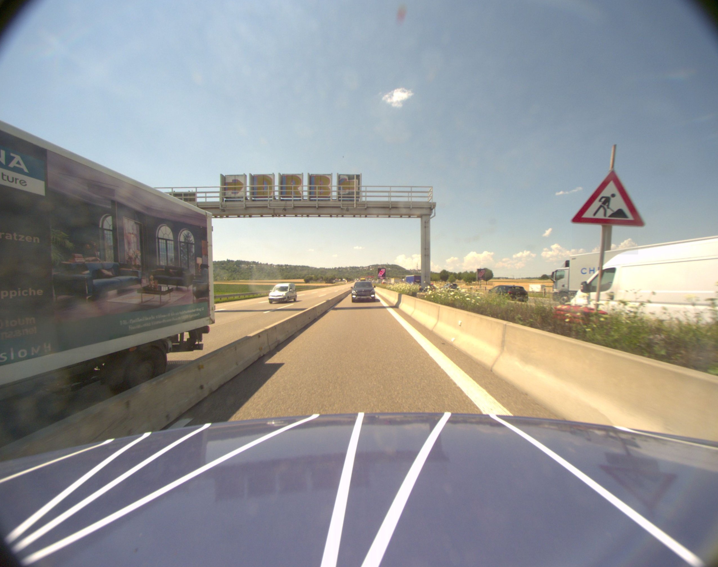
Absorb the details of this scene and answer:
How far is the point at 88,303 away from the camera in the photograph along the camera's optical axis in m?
2.87

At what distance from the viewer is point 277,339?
6.63m

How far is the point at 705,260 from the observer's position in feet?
17.4

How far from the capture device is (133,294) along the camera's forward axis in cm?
344

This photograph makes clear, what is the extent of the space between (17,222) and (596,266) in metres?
21.8

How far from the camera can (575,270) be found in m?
17.3

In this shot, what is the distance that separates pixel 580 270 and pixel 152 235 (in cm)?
2201

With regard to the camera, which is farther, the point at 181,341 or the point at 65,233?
the point at 181,341

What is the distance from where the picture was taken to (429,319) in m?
8.72

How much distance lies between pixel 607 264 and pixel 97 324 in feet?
69.0

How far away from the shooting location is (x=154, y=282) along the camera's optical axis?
3766mm

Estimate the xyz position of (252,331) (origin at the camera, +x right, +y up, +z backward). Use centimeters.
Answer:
(-386, -177, -938)

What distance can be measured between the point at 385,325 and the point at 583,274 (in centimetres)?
1483

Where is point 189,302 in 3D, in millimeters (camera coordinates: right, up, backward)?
(-2976, -331, -4525)

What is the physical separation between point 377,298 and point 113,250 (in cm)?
2317

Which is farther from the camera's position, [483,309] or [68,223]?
[483,309]

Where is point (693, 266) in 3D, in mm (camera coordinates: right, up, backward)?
(7257, 358, -5458)

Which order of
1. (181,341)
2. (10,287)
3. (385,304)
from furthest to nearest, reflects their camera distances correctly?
(385,304) → (181,341) → (10,287)

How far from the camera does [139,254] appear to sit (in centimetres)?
354

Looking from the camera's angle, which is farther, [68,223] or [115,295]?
[115,295]

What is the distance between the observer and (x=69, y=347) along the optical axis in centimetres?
267

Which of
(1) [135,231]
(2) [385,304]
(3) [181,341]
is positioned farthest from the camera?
(2) [385,304]

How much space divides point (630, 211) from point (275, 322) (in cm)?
1147
